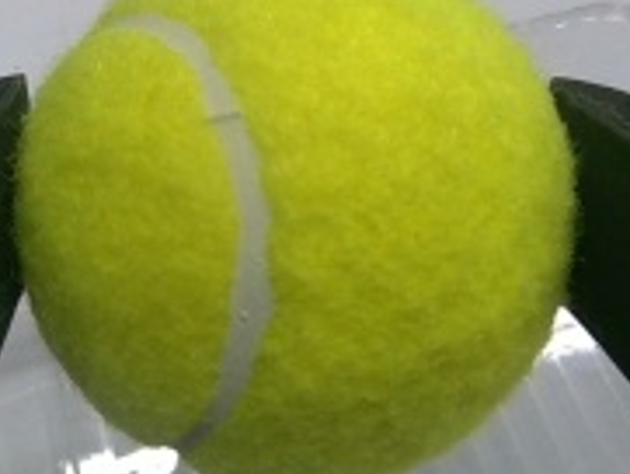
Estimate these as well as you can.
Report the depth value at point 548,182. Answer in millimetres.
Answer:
The camera is 94 millimetres from point 548,182.
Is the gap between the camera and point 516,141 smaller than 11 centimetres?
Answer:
Yes
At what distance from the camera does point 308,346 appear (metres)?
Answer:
Estimated at 0.084 metres.
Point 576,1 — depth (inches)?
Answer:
Point 576,1 sits about 10.9 inches away.
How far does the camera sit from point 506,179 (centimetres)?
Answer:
Maybe 8.9 centimetres.
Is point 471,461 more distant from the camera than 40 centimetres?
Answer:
No
